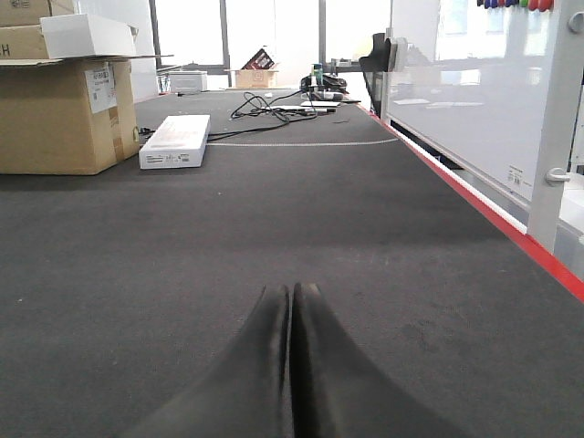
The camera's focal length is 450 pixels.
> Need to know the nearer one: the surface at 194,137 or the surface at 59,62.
The surface at 59,62.
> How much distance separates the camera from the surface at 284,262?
58.5 cm.
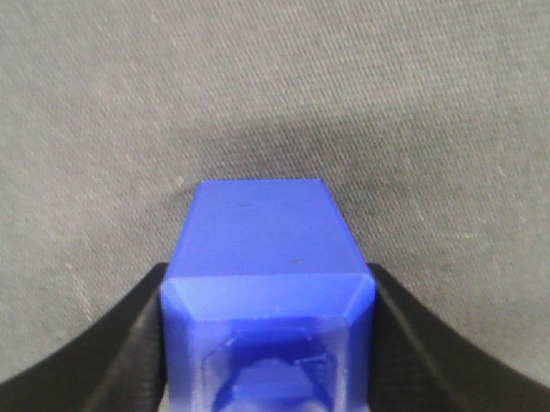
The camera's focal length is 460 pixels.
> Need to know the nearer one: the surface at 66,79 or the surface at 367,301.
The surface at 367,301.
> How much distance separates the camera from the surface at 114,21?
14.9 cm.
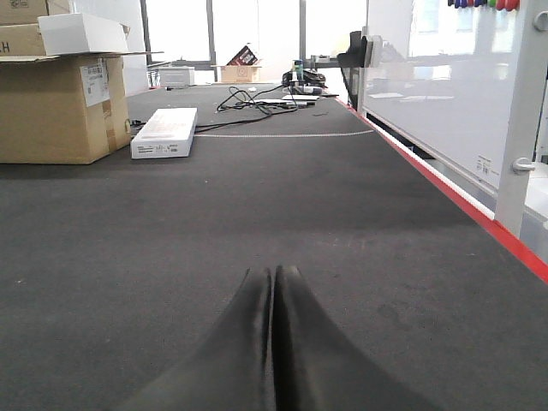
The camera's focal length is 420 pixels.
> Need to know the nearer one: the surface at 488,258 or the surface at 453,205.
The surface at 488,258.
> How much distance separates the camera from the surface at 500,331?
40.1 cm.
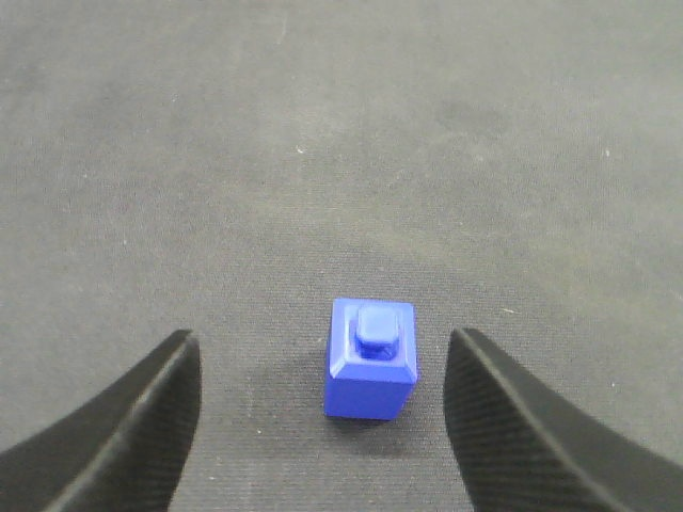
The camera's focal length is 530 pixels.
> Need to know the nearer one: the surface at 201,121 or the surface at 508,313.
The surface at 508,313.
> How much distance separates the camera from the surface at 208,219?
40.4 cm.
